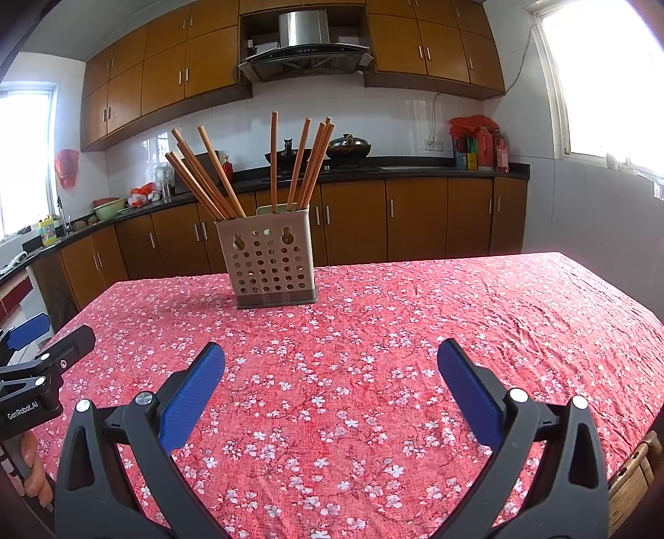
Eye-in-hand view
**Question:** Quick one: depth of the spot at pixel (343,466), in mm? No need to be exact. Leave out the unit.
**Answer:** 152

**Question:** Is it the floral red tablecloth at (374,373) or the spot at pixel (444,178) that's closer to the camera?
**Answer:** floral red tablecloth at (374,373)

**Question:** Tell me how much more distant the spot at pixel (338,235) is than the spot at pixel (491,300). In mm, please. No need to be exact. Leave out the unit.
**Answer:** 1164

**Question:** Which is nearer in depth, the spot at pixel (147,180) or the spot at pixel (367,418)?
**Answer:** spot at pixel (367,418)

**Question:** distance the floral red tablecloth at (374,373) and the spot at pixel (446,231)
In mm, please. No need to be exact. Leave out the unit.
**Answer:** 1515

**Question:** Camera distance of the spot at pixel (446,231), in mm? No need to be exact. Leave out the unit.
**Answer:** 1537

